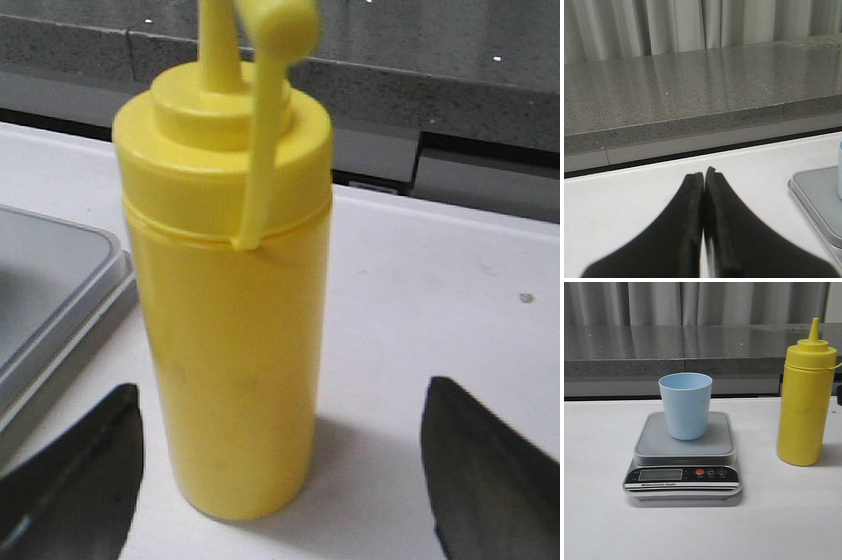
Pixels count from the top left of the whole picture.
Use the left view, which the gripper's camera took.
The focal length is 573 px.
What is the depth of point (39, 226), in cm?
33.2
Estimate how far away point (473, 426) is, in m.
0.09
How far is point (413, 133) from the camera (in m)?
0.42
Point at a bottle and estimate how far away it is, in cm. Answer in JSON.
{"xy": [226, 293], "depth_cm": 15.9}
